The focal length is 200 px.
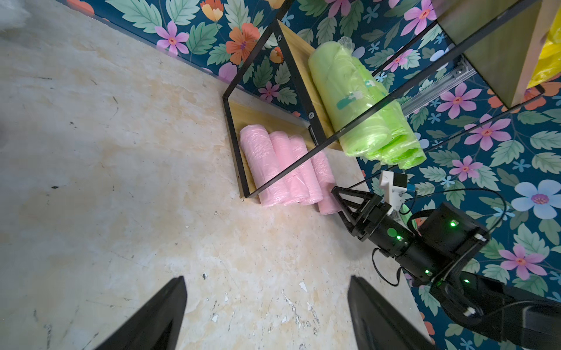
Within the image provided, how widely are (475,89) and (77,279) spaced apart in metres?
0.968

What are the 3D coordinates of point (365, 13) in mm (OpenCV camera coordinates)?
(204, -329, 419)

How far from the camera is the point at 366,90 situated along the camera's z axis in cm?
22.6

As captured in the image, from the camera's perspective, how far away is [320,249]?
40.7cm

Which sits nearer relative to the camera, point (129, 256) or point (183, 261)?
point (129, 256)

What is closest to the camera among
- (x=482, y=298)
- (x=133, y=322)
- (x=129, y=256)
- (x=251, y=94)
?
(x=133, y=322)

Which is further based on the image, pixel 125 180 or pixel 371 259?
pixel 371 259

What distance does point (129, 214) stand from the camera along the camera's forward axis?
0.224m

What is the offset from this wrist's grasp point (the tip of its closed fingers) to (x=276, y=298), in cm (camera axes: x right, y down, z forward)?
(0.8, 12.3, 20.1)

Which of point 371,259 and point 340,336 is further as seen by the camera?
point 371,259

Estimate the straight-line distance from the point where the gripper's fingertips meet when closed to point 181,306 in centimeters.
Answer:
4.1

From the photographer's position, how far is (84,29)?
0.935 feet

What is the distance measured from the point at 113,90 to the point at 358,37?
50.7 cm

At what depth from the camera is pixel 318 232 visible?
1.398 feet

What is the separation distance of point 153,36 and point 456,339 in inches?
40.17

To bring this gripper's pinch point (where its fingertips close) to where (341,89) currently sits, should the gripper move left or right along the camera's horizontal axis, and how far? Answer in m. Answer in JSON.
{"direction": "right", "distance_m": 0.082}

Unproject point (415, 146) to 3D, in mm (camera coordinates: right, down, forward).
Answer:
(230, -45, 311)

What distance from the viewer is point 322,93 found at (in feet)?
0.822

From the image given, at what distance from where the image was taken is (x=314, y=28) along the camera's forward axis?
1.392 ft

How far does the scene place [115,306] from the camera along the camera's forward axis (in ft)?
0.611

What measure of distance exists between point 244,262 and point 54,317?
18.9 centimetres

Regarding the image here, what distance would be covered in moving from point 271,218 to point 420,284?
0.258 m

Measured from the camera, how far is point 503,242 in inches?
20.84

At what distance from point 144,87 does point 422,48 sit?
0.678m

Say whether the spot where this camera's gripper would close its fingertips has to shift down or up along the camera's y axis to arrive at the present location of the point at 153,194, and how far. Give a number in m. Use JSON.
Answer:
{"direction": "up", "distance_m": 0.029}

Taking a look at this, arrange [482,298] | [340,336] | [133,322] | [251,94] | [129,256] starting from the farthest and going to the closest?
1. [251,94]
2. [340,336]
3. [482,298]
4. [129,256]
5. [133,322]

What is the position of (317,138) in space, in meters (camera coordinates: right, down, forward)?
(0.054, -0.041, 0.228)
